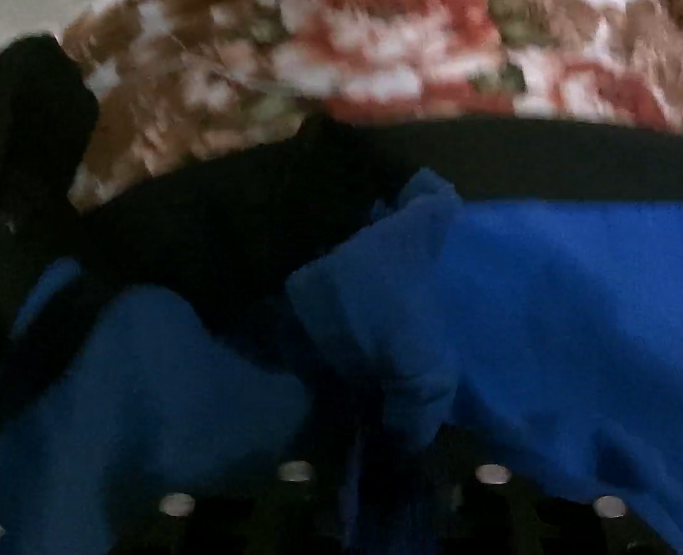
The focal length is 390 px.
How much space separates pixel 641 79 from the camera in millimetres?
212

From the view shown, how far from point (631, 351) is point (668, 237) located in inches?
3.07

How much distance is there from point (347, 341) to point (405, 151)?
0.410 ft

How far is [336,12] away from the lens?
26.5cm

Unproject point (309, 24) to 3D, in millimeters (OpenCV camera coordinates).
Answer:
(-32, -203, 265)

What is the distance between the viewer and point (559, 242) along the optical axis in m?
0.148

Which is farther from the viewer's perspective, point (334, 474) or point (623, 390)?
point (623, 390)

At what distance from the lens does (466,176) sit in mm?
179

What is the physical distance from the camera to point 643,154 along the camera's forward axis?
0.171 m

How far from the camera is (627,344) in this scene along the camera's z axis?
0.124 metres

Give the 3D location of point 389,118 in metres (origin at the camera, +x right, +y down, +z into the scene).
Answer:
(0.027, -0.097, 0.222)

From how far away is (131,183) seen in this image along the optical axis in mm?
248

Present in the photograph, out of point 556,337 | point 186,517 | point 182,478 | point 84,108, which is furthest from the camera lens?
point 84,108

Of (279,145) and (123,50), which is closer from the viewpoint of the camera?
(279,145)

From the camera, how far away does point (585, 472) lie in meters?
0.097

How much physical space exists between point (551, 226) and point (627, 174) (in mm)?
74

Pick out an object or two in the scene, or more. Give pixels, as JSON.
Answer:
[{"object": "blue hoodie", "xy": [605, 320]}]

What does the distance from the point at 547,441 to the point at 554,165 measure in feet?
0.460
